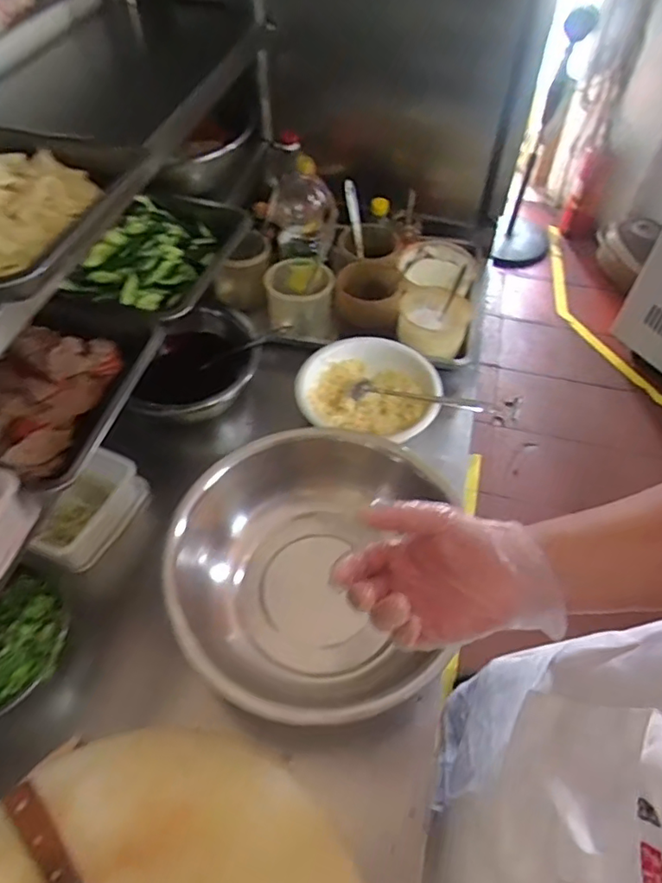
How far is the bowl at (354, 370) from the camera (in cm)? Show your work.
Opposite edges: (294, 391), (443, 391)
Physical size ~ 25.9 cm
Size in pixels = 443 - 294 = 149 px
Focal length ~ 570 px
Distance from the camera = focal length * physical size / size in pixels = 570 * 25.9 / 149 = 99.1 cm
